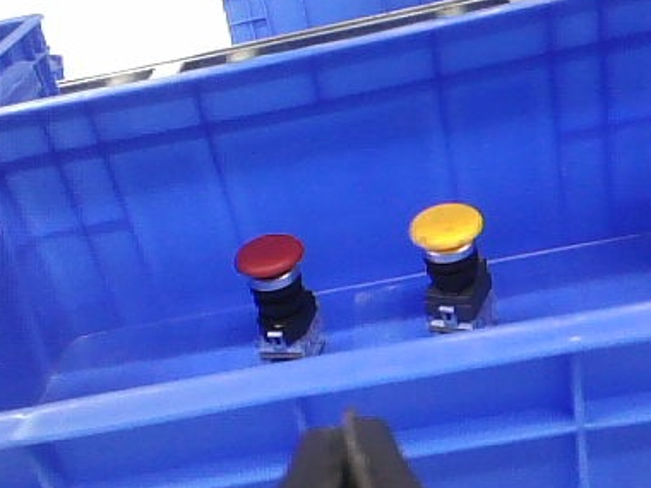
Find the depth of the surface at x=143, y=437.
about 21.4 cm
Find the depth of the surface at x=530, y=386.
about 20.8 cm
Find the depth of the surface at x=519, y=464.
about 21.9 cm
Find the depth of the surface at x=41, y=360.
about 52.6 cm
Find the depth of the surface at x=271, y=389.
about 20.5 cm
Find the depth of the surface at x=621, y=360.
about 20.5 cm
What's the distance from my viewpoint to the surface at x=487, y=132?
about 50.3 cm
